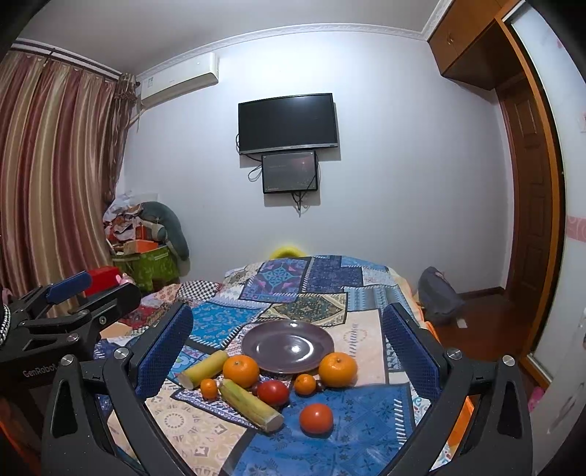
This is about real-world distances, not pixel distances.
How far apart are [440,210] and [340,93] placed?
47.49 inches

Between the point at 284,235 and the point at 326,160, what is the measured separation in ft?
2.110

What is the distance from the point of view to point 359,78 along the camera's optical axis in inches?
54.45

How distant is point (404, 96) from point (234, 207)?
1675mm

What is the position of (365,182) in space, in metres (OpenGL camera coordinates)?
(0.579, 0.444, -1.545)

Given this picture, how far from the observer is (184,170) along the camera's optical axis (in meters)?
1.749

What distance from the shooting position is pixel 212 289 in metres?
1.140

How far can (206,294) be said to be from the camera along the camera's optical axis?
1116 mm

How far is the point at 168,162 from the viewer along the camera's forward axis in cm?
176.1

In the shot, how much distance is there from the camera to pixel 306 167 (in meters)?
1.517

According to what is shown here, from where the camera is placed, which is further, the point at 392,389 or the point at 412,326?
the point at 392,389

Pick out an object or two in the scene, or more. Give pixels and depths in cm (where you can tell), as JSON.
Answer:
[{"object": "wooden door", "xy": [531, 205]}, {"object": "dark purple plate", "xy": [288, 346], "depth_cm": 45.9}, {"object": "grey bag", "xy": [438, 300], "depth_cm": 134.3}]

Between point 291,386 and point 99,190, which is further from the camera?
point 99,190

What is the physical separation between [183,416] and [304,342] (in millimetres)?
303

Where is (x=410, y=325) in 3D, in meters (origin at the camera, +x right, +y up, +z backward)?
(0.059, -0.039, -0.092)

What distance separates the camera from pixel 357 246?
5.396ft

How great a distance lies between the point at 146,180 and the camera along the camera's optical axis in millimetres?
1824

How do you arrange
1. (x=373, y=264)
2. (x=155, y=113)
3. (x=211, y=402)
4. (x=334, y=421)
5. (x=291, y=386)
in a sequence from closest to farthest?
(x=334, y=421) → (x=211, y=402) → (x=291, y=386) → (x=373, y=264) → (x=155, y=113)
